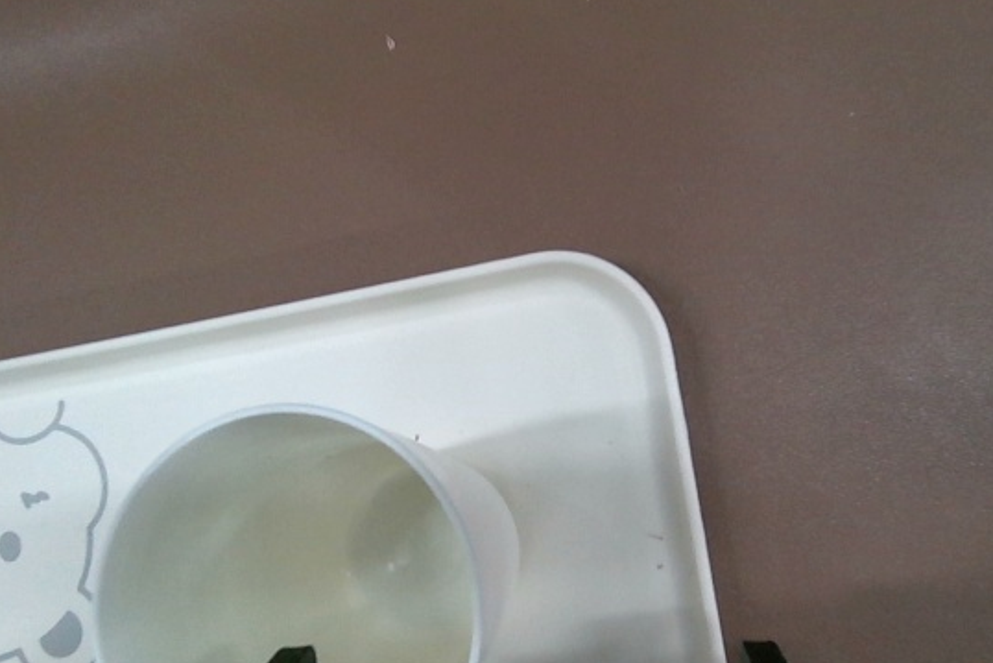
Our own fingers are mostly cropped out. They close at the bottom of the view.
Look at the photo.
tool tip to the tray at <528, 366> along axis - 55 mm
